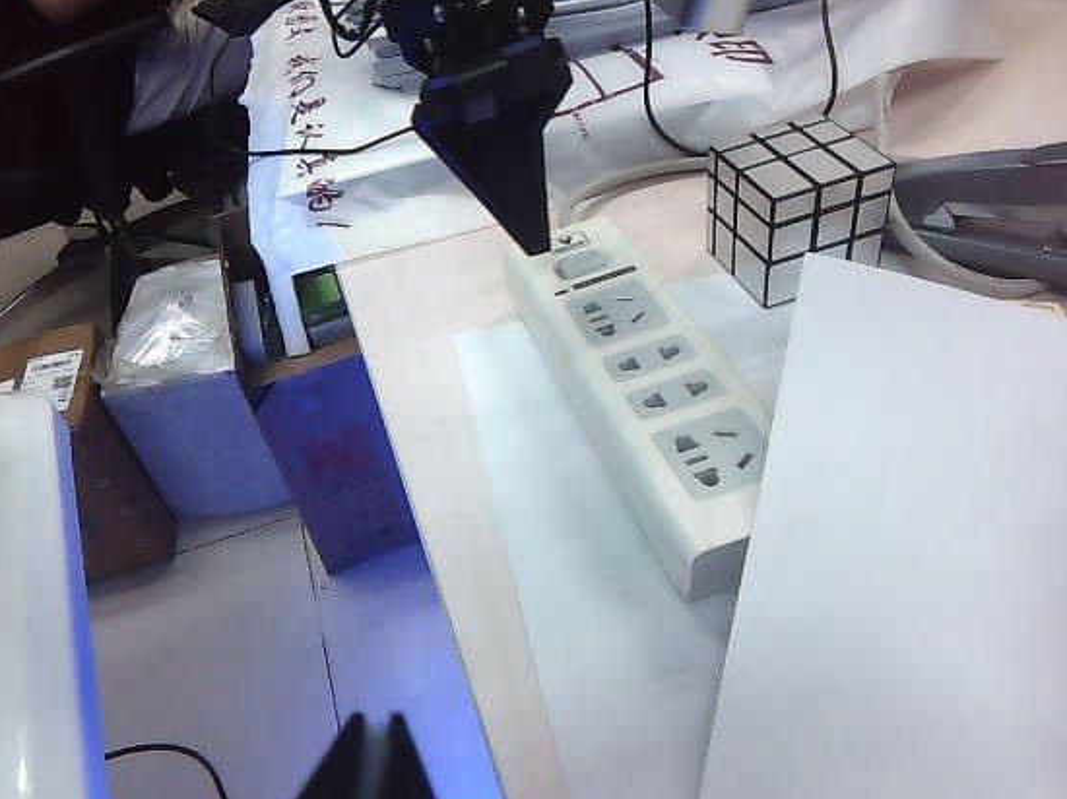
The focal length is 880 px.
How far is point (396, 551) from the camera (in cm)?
128.8
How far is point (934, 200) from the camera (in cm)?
39.9
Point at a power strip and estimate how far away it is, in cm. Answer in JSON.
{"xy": [676, 423], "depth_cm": 31.6}
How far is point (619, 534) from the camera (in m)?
0.326
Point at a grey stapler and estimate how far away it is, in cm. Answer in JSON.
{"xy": [986, 208], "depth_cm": 38.4}
